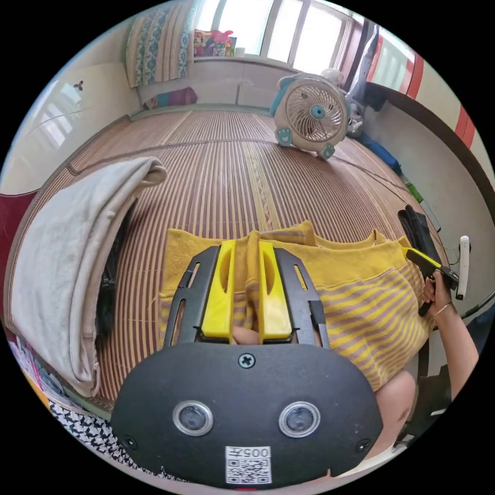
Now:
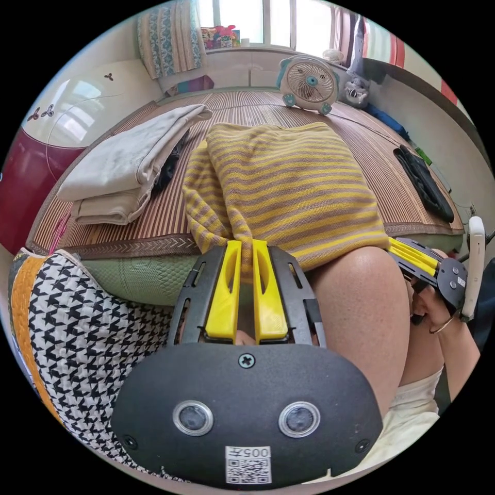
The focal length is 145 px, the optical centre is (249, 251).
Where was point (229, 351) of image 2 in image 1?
on the gripper
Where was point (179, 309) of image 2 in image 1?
on the gripper
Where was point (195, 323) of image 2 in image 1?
on the gripper
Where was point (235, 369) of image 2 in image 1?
on the gripper
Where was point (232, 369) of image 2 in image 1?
on the gripper
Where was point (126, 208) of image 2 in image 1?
out of view
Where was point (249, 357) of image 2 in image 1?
on the gripper
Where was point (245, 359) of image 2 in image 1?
on the gripper
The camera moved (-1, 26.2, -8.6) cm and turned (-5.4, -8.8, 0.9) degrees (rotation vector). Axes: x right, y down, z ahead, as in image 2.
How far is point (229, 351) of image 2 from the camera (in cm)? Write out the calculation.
In image 1: it moves with the camera, so can't triangulate
Depth by eye ≈ 4.9 cm
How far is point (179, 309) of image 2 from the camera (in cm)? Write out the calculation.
In image 1: it moves with the camera, so can't triangulate
Depth by eye ≈ 7.0 cm
